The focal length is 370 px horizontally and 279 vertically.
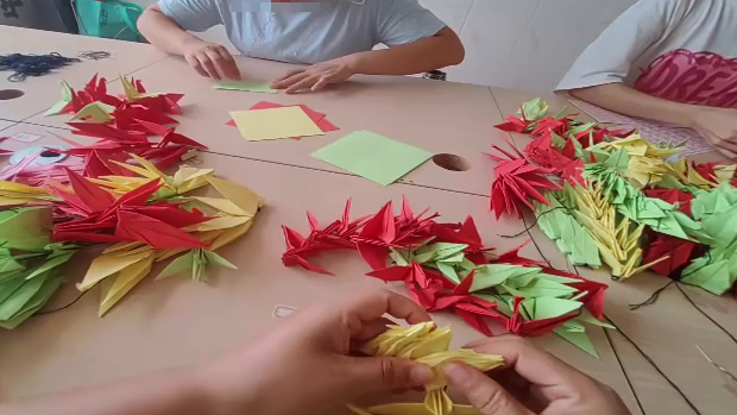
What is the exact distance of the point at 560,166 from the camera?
22.15 inches

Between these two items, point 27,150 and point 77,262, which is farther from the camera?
point 27,150

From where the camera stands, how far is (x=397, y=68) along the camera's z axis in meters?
0.738

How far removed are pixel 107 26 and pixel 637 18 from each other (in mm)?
1953

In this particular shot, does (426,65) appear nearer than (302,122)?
No

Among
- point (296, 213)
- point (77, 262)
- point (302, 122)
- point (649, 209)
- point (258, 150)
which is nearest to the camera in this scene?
point (77, 262)

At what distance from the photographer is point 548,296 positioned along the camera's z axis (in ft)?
1.118

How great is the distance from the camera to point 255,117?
0.568 m

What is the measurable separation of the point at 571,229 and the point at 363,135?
1.005 ft

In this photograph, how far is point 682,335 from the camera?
1.207ft

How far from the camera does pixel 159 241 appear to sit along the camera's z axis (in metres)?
0.285

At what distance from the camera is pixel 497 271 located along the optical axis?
342 millimetres

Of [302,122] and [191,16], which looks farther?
[191,16]

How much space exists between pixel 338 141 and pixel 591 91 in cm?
65.9

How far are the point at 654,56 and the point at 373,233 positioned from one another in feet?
2.905

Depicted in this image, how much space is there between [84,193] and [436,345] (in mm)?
301

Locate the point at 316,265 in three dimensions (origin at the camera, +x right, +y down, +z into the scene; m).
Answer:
(-0.048, 0.068, 0.336)

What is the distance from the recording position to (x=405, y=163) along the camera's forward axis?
20.59 inches

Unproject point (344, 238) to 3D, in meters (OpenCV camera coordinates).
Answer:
(-0.024, 0.037, 0.353)

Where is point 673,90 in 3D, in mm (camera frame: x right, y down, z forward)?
(628, -331, 888)

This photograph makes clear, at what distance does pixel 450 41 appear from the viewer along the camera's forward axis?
2.485ft

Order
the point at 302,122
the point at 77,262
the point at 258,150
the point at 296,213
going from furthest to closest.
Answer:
the point at 302,122 > the point at 258,150 > the point at 296,213 > the point at 77,262

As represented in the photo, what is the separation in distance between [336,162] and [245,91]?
288 millimetres
